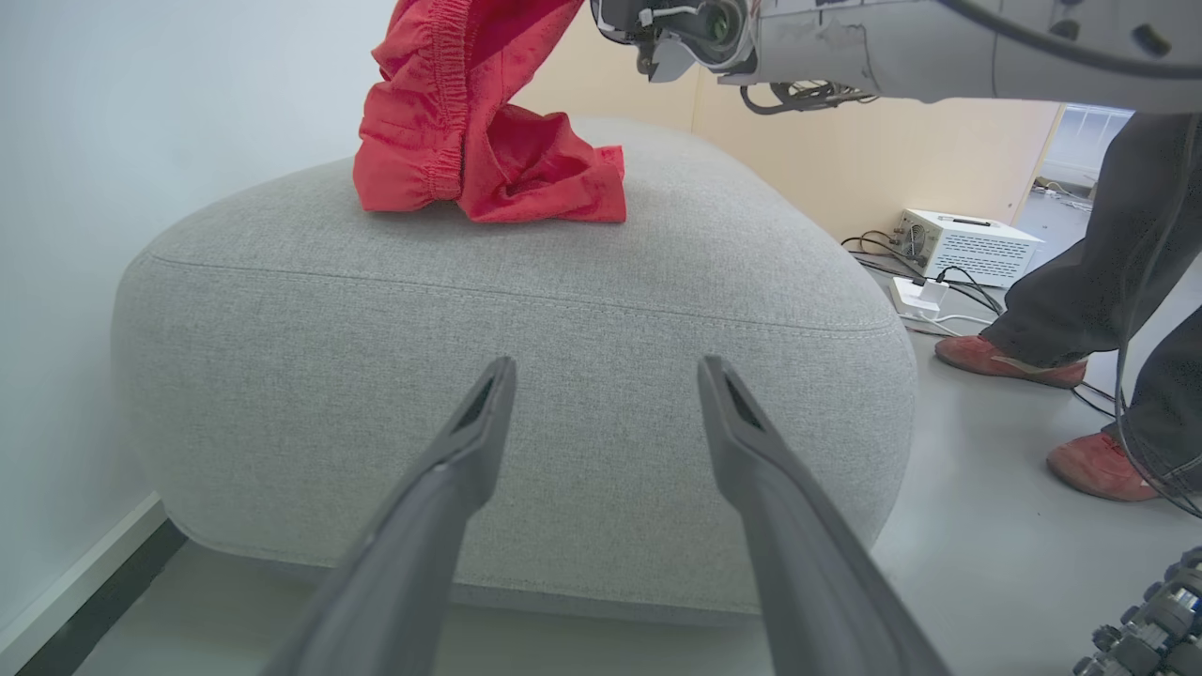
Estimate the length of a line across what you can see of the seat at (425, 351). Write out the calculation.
Actual span ≈ 50.5 cm
Edge pixels: (113, 323), (916, 395)
Span in the image = √((916 - 113)² + (395 - 323)²) = 806 px
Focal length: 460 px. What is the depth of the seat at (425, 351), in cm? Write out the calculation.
Depth = focal length × actual span / span in the image = 460 × 50.5 / 806 = 28.8 cm
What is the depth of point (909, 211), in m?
1.402
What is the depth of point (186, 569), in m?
0.397
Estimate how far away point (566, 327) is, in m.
0.262
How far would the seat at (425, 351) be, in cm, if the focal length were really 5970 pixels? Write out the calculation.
Depth = focal length × actual span / span in the image = 5970 × 50.5 / 806 = 374.1 cm
